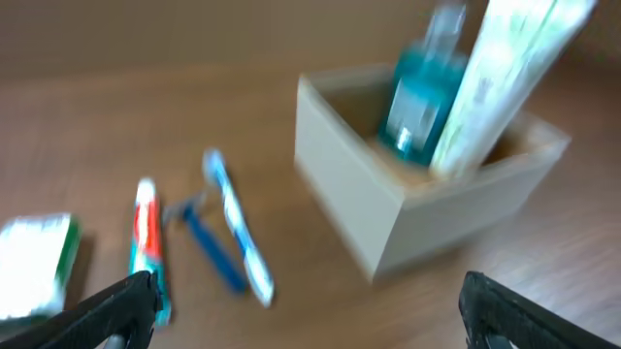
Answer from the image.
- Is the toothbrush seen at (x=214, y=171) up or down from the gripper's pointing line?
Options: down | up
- down
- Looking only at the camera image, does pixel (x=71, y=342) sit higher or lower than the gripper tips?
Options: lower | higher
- lower
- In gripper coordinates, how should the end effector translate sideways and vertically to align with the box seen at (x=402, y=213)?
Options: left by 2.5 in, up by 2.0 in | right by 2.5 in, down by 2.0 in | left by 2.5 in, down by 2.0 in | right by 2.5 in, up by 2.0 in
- right by 2.5 in, down by 2.0 in
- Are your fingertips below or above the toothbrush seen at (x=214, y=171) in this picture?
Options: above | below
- below
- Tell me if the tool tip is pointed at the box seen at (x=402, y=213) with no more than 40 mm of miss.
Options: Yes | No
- No
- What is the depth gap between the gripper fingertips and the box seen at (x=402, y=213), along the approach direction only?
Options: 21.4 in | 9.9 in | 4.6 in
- 4.6 in
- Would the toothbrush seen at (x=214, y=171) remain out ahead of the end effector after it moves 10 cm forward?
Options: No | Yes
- Yes
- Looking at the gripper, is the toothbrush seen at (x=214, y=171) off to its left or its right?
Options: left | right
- left
